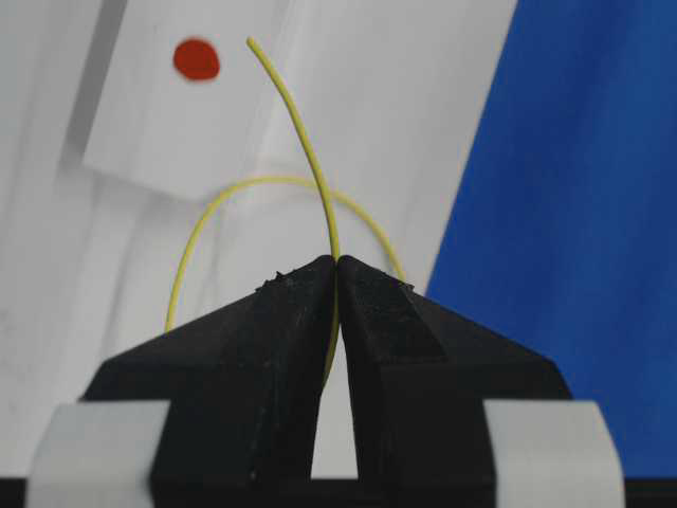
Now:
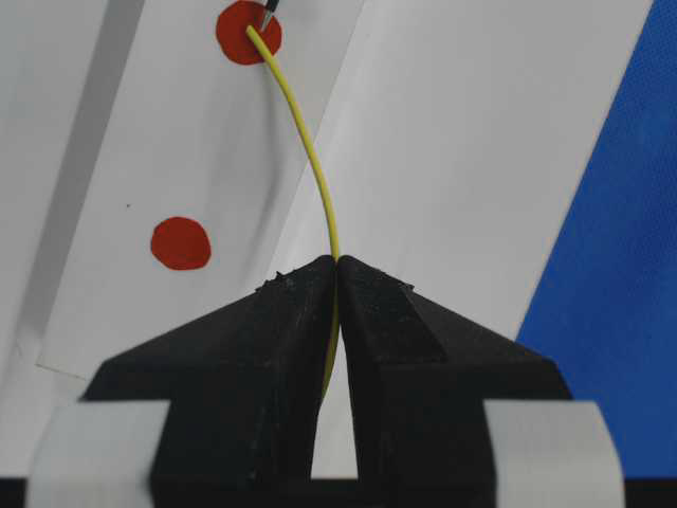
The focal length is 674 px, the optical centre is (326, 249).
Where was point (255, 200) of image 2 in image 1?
[253, 24]
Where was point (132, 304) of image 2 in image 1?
[159, 107]
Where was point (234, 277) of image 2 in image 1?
[238, 86]
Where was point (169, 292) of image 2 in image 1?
[188, 98]
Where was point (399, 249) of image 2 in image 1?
[367, 81]
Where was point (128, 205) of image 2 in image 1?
[155, 28]
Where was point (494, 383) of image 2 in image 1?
on the gripper
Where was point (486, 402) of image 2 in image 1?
on the gripper
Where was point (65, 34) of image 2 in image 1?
out of view
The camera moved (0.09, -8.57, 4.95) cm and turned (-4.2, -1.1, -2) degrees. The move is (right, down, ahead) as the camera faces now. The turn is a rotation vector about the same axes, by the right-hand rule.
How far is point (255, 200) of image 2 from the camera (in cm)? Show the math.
Same point in image 1: (253, 24)
Lens distortion: small
Without the rotation = (253, 24) rotated by (4.2, 1.1, 2) degrees = (273, -34)
Parallax in y = -34 - 200 = -234 px
Pixels from centre = -34 - 249 = -283 px
Depth = (focal length * move down - pixels from centre * move ahead) / parallax = (674 * (-8.57) - (-283) * 4.95) / (-234) = (-5776.18 - (-1400.85)) / (-234) = -4375.33 / (-234) = 18.7 cm
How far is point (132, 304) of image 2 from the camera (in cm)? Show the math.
Same point in image 1: (159, 107)
Lens distortion: small
Without the rotation = (159, 107) rotated by (4.2, 1.1, 2) degrees = (176, 50)
Parallax in y = 50 - 304 = -254 px
Pixels from centre = 50 - 249 = -199 px
Depth = (focal length * move down - pixels from centre * move ahead) / parallax = (674 * (-8.57) - (-199) * 4.95) / (-254) = (-5776.18 - (-985.05)) / (-254) = -4791.13 / (-254) = 18.9 cm
